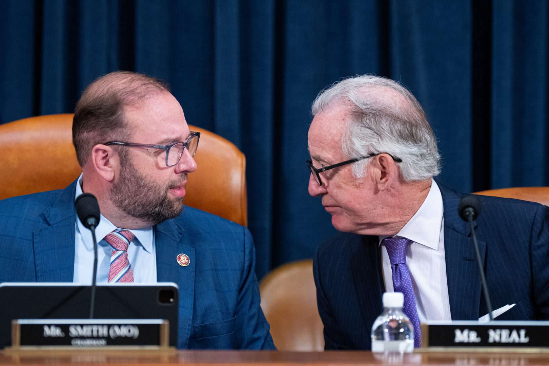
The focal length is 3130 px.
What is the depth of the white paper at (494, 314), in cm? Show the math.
Edge pixels: (479, 323), (515, 303)
Physical span across the view ≈ 6.6 cm
Apparent span = √((515 - 479)² + (323 - 303)²) = 41 px
Distance from the camera = focal length · physical span / apparent span = 3130 · 6.6 / 41 = 503.9 cm
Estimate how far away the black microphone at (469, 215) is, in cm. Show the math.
Edge pixels: (476, 197), (490, 320)
Physical span across the view ≈ 19.1 cm
Apparent span = √((490 - 476)² + (320 - 197)²) = 124 px
Distance from the camera = focal length · physical span / apparent span = 3130 · 19.1 / 124 = 482.1 cm
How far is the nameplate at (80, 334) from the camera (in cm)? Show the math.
Edge pixels: (10, 335), (169, 333)
Physical span across the view ≈ 23.8 cm
Apparent span = √((169 - 10)² + (335 - 333)²) = 159 px
Distance from the camera = focal length · physical span / apparent span = 3130 · 23.8 / 159 = 468.5 cm
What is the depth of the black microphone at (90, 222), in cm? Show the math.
Edge pixels: (77, 196), (93, 317)
Physical span across the view ≈ 18.7 cm
Apparent span = √((93 - 77)² + (317 - 196)²) = 122 px
Distance from the camera = focal length · physical span / apparent span = 3130 · 18.7 / 122 = 479.8 cm
